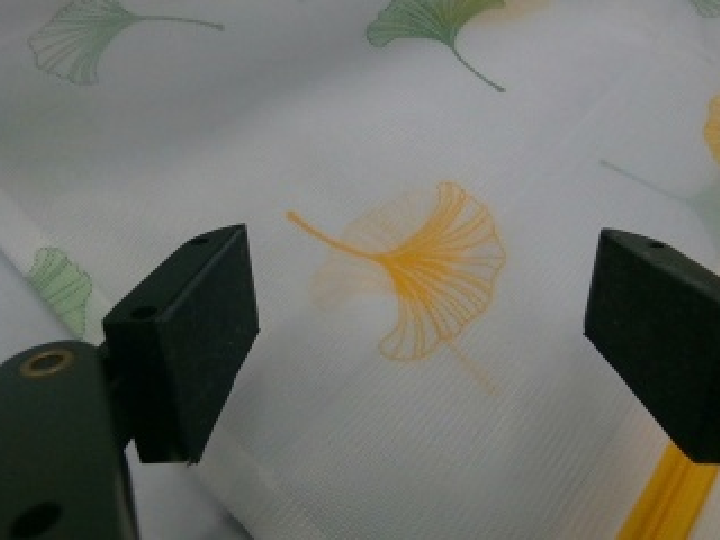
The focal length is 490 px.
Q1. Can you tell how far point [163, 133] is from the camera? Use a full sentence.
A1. In this image, the depth of point [163, 133] is roughly 15.4 cm.

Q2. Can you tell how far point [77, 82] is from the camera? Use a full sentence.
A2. In this image, the depth of point [77, 82] is roughly 16.3 cm.

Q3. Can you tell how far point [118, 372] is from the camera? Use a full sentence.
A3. In this image, the depth of point [118, 372] is roughly 7.1 cm.

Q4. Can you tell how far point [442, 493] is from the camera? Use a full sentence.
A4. In this image, the depth of point [442, 493] is roughly 10.7 cm.

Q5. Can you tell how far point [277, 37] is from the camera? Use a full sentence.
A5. In this image, the depth of point [277, 37] is roughly 17.5 cm.

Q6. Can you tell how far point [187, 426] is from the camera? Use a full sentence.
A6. In this image, the depth of point [187, 426] is roughly 7.4 cm.

